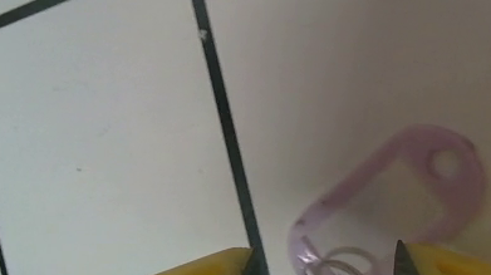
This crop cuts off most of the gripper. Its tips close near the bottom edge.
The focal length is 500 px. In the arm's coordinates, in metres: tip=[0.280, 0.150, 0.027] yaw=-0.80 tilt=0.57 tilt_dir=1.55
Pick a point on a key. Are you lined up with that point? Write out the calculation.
Key: pixel (399, 196)
Going straight down, the gripper lands at: (359, 240)
Offset right in the picture ≈ 0.009 m
Offset up in the picture ≈ 0.011 m
Picture right, in the arm's axes = (cos(yaw), sin(yaw)) = (cos(-0.80), sin(-0.80)) = (0.697, -0.717)
Picture up, in the arm's axes = (-sin(yaw), cos(yaw)) = (0.717, 0.697)
Move = offset right × picture right + offset up × picture up = 0.009 × (0.697, -0.717) + 0.011 × (0.717, 0.697) = (0.014, 0.001) m
Goal = tip + move = (0.280, 0.150) + (0.014, 0.001) = (0.294, 0.151) m
Length of the move = √(0.014² + 0.001²) = 0.014 m
Lined up (within 0.02 m)? 0.014 < 0.02, so yes
